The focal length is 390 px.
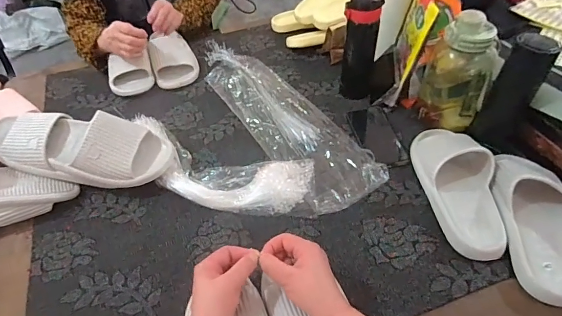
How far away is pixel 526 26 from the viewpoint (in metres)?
0.867

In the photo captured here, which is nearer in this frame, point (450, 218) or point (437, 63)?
point (450, 218)

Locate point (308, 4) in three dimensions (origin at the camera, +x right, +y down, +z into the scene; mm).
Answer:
(69, -400, 1019)

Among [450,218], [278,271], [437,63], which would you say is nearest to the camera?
[278,271]

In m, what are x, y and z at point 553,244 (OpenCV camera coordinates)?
(0.387, 0.124, 0.580)

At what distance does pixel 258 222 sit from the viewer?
64.2cm

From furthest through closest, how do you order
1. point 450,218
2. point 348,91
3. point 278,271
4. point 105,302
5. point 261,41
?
point 261,41
point 348,91
point 450,218
point 105,302
point 278,271

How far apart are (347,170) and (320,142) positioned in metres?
0.084

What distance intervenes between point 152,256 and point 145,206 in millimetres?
101

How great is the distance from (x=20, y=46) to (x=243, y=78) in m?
2.174

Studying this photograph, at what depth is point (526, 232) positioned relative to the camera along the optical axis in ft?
1.926

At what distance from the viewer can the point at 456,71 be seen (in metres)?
0.716

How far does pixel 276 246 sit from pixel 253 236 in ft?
0.426

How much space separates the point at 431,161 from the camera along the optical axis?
0.673 m

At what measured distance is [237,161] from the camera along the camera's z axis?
0.746 meters

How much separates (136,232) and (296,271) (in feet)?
1.007

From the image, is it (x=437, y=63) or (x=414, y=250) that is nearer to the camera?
(x=414, y=250)

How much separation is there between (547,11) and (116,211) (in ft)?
3.146

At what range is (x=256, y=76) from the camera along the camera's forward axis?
907 mm

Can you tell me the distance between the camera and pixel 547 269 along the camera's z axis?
0.560 meters

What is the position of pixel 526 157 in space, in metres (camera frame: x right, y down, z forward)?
(0.435, -0.001, 0.721)

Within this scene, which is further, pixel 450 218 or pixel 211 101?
pixel 211 101

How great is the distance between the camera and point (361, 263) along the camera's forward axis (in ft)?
1.923
